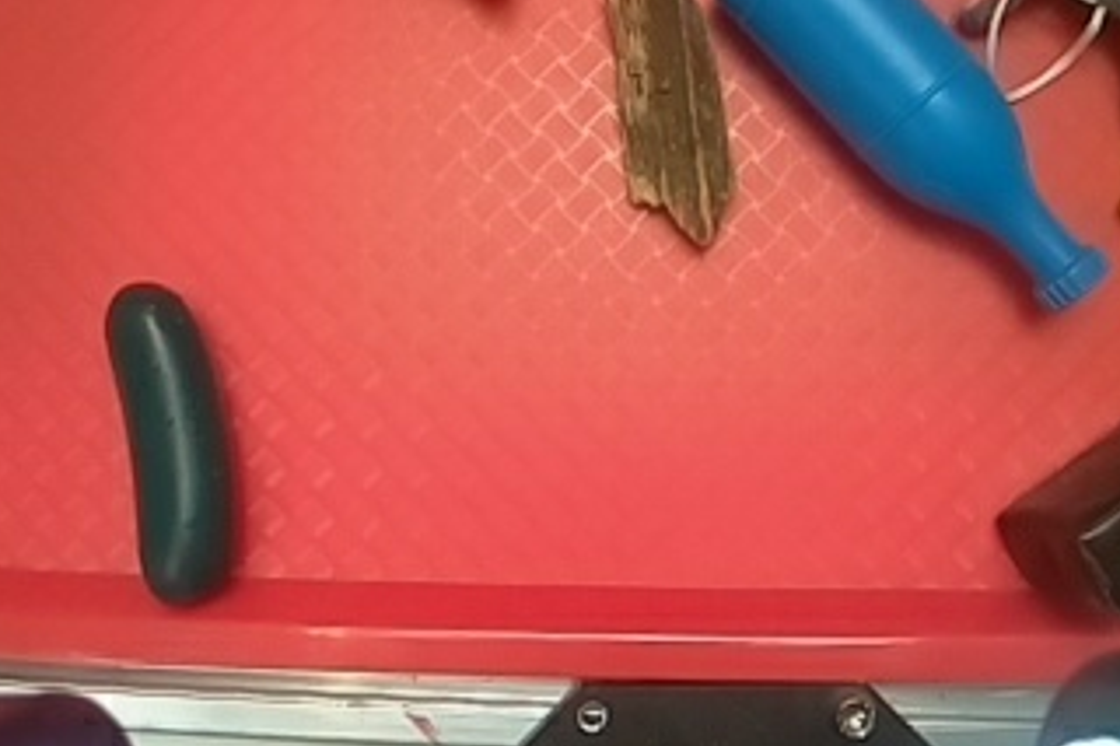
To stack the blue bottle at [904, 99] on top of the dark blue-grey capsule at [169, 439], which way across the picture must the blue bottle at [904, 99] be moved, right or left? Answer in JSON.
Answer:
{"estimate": "left"}
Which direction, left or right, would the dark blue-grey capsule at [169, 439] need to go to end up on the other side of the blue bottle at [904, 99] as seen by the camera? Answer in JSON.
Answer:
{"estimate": "right"}
